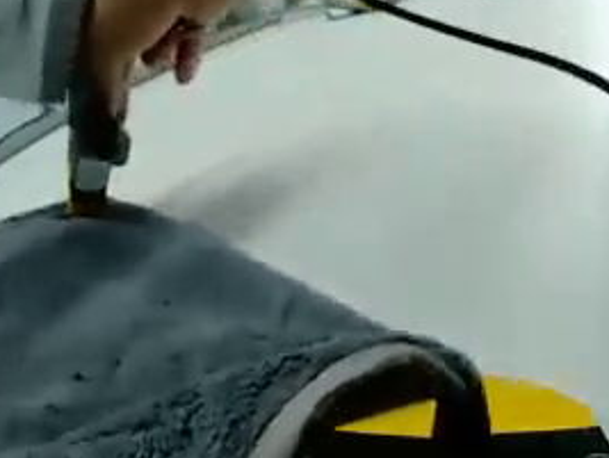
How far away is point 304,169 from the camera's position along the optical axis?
31.2 cm

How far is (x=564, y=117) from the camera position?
252mm

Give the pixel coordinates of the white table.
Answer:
(491, 149)

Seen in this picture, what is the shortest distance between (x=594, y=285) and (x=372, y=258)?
0.09 m

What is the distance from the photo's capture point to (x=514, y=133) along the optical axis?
25.7 centimetres

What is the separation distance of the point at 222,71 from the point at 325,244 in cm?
70.2

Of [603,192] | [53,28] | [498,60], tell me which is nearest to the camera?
[603,192]

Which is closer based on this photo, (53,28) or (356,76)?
(53,28)

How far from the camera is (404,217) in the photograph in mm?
221

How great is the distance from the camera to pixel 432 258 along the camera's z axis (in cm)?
18.6

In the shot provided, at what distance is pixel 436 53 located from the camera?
48.1 cm

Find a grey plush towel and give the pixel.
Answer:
(103, 411)

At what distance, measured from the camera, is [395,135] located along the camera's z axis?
0.31 meters

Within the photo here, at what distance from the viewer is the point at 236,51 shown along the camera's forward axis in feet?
3.57

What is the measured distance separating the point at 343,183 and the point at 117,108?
13.9 centimetres

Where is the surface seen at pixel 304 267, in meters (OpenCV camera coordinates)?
(0.000, 0.017, 0.213)

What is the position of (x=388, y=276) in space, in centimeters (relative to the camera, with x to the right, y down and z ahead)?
(3.2, 1.9, 18.7)

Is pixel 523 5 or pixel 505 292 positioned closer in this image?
pixel 505 292

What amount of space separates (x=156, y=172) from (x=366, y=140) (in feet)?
0.68
